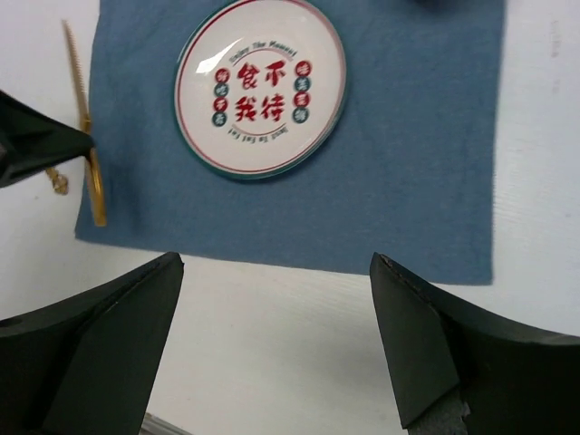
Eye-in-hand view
Input: what is distance of pixel [275, 278] to the camera
Output: 37.8 cm
Input: Pixel [194, 318] farther than pixel [140, 327] by?
Output: 29.6 cm
Input: How far from pixel [160, 332] is pixel [194, 318]?
Output: 29.5 cm
Input: Please report the distance between the lens and pixel [534, 123].
Output: 31.3 cm
Input: Answer this for the image: pixel [160, 332] closer to the camera than pixel [70, 384]?
Output: No
Input: What's the distance between pixel [406, 341] and pixel [140, 327]?
Output: 8.1 cm
Input: For this image, determine the depth of pixel [406, 341].
Output: 10.5 cm
Input: Judging from the image, how far is pixel [275, 278] from pixel [70, 384]?
Output: 30.6 cm
